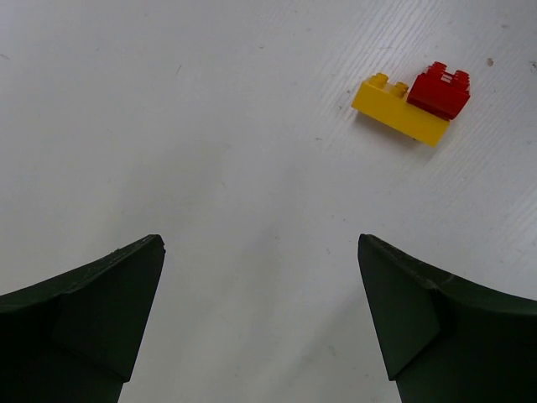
- Any idea how wide the red lego at (440, 92) is? Answer in a sentence.
- To grasp the red lego at (440, 92), the gripper must open about 1.2 inches.
- How far is the red lego at (440, 92) to the yellow lego brick at (381, 100)? Answer in a sentence.
- The yellow lego brick at (381, 100) lies at a distance from the red lego at (440, 92) of about 1.5 inches.
- What distance separates the red lego at (440, 92) from the camera? Answer in a sentence.
- The depth of the red lego at (440, 92) is 7.6 inches.
